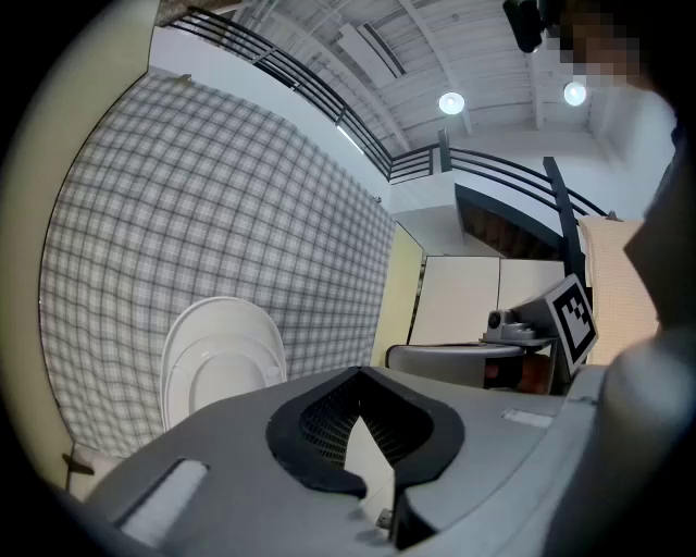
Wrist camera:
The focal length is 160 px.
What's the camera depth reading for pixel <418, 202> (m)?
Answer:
2.175
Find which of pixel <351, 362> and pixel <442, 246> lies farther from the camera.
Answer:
pixel <442, 246>
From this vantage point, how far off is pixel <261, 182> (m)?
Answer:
0.566
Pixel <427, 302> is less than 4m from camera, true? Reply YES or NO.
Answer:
YES
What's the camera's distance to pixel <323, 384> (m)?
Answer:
0.081
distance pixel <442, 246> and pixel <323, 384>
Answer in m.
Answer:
3.447
